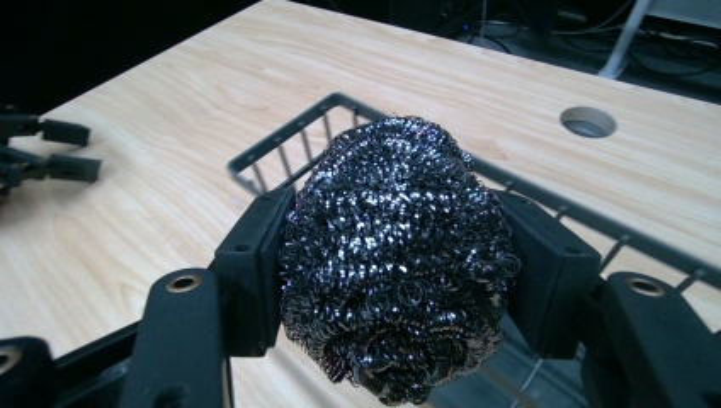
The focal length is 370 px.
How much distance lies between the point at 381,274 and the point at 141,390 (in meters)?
0.040

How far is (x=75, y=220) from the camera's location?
0.338 m

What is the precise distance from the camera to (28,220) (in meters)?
0.344

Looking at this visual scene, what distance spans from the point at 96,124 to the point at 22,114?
0.074 meters

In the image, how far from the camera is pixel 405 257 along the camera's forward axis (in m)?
0.069

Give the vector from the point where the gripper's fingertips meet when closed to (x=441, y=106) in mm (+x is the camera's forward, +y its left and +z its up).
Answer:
(280, -78, 110)

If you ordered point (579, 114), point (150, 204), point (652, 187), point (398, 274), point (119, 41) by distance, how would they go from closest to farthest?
1. point (398, 274)
2. point (652, 187)
3. point (150, 204)
4. point (579, 114)
5. point (119, 41)

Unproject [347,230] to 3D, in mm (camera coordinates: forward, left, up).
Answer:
(73, 2, -5)

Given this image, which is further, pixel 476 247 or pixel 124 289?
pixel 124 289

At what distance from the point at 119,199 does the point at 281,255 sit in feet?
1.126

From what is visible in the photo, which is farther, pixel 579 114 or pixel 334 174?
pixel 579 114

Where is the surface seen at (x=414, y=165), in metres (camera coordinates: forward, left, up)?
(0.080, -0.012, 0.008)

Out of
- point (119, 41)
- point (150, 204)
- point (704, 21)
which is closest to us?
point (150, 204)

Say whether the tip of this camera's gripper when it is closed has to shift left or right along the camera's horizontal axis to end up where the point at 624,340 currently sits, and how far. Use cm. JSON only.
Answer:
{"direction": "right", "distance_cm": 3.3}

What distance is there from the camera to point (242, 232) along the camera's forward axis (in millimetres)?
79

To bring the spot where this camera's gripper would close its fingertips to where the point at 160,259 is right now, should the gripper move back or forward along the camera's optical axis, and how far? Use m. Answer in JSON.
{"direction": "forward", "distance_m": 0.187}

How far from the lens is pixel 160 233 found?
31.7cm

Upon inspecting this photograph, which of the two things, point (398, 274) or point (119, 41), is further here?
point (119, 41)

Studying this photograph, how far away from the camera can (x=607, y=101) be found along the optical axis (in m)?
0.371

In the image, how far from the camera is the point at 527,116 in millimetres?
368

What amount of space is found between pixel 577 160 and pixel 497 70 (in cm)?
15.7

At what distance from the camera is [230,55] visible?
1.685ft

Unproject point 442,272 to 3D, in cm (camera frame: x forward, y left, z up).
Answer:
(7.0, -1.6, -1.3)

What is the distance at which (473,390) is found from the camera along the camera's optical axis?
0.217 meters

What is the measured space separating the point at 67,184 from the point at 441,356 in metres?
0.435

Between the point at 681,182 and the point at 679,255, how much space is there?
0.204 m

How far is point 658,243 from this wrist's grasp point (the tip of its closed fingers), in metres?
0.121
